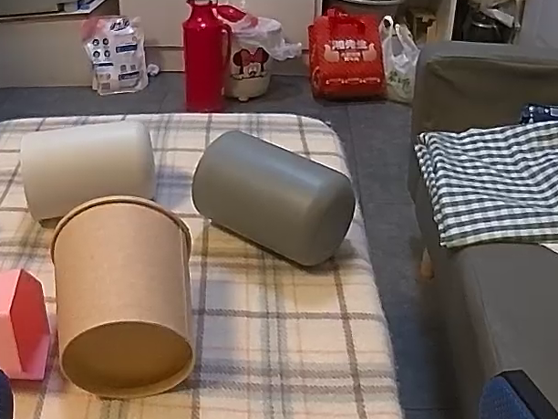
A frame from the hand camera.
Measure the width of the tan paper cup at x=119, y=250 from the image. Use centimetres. 7.2 centimetres
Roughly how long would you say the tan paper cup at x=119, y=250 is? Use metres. 0.118 metres
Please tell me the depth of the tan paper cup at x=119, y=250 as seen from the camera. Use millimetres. 299 millimetres
